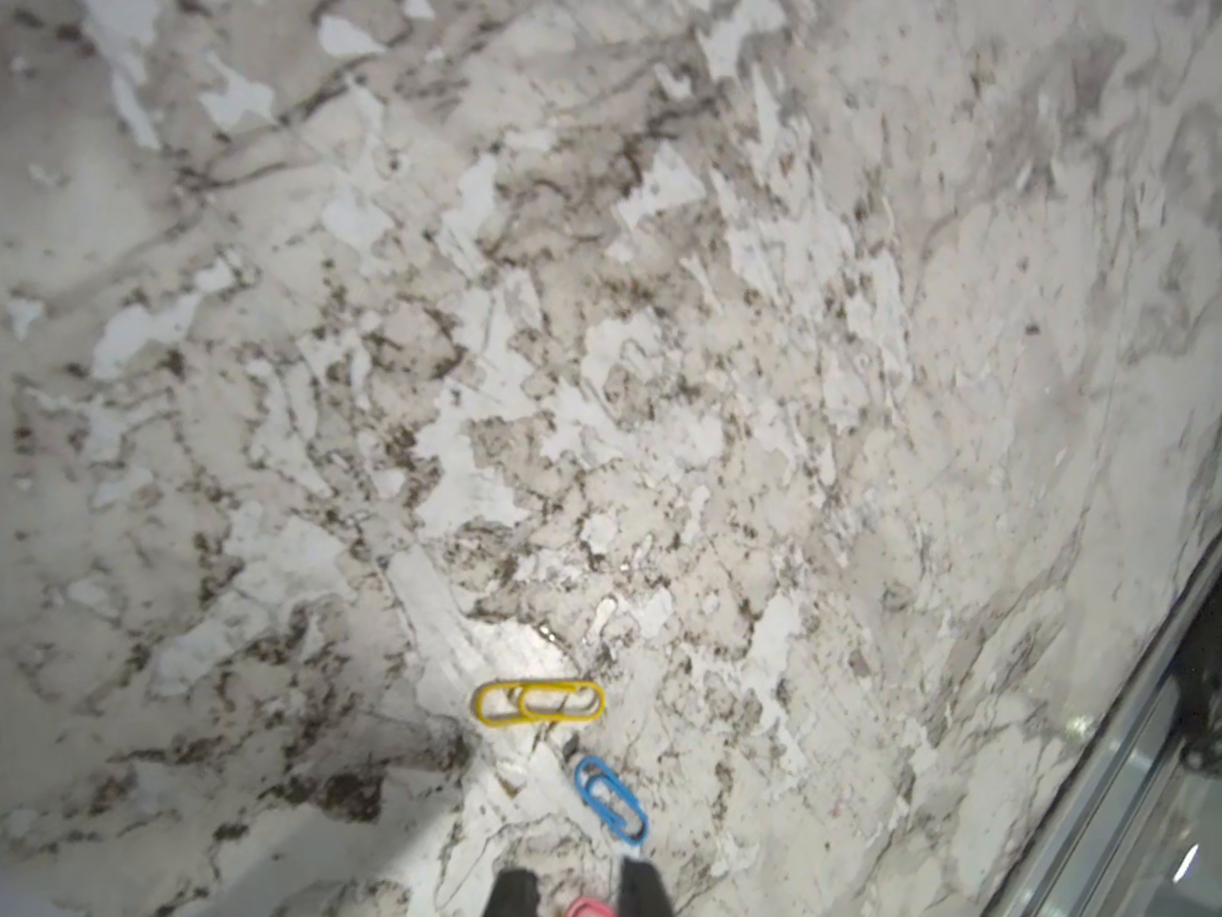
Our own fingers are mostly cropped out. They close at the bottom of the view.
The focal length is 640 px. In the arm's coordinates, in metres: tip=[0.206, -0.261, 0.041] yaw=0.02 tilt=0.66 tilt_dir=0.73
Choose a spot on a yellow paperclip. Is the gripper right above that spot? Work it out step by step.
Yellow paperclip: pixel (570, 699)
Going straight down, the gripper lands at: (483, 817)
Error right in the picture ~ 0.018 m
Error up in the picture ~ 0.018 m
Picture right, in the arm's axes = (cos(yaw), sin(yaw)) = (cos(0.02), sin(0.02)) = (1.000, 0.020)
Picture up, in the arm's axes = (-sin(yaw), cos(yaw)) = (-0.020, 1.000)
Move = error right * picture right + error up * picture up = 0.018 * (1.000, 0.020) + 0.018 * (-0.020, 1.000) = (0.018, 0.018) m
Target = tip + move = (0.206, -0.261) + (0.018, 0.018) = (0.224, -0.243) m
Distance to move = sqrt(0.018**2 + 0.018**2) = 0.025 m
Lined up (within 0.02 m)? 0.025 >= 0.02, so no
